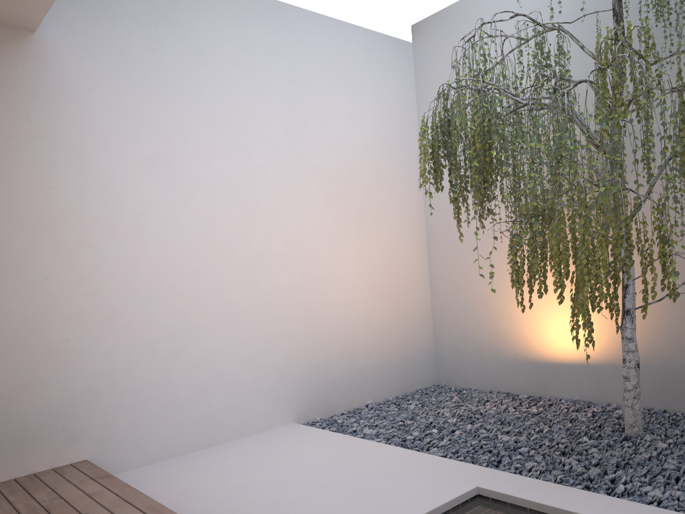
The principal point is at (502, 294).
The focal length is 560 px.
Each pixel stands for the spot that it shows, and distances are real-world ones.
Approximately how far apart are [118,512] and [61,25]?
2.78 meters

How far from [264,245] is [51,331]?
4.48ft

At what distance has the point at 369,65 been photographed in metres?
4.87

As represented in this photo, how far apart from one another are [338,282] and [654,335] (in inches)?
99.9

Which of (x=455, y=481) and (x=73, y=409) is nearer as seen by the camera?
(x=455, y=481)

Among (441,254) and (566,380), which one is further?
(441,254)

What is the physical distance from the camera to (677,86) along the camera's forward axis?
2609 mm

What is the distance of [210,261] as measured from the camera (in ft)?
12.6

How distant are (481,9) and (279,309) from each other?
290 cm

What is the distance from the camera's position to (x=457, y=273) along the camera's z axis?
16.8 ft

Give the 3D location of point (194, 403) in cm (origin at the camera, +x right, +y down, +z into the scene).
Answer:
(-203, 72, 377)

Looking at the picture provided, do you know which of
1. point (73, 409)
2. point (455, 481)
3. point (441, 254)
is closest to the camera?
point (455, 481)

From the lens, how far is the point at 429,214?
529 cm

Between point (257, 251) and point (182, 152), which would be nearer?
point (182, 152)

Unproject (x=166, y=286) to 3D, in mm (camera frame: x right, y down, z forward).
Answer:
(-2164, -58, 3643)

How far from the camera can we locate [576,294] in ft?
8.64

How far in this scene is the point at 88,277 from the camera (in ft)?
10.9

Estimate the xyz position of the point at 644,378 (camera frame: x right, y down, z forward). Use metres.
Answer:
(1.03, 0.59, 3.98)

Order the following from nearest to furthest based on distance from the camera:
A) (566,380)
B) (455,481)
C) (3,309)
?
(455,481) < (3,309) < (566,380)

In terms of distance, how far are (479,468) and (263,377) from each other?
201 cm

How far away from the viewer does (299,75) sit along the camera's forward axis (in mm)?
4372

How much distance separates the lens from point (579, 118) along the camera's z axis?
128 inches

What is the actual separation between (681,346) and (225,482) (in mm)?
2896
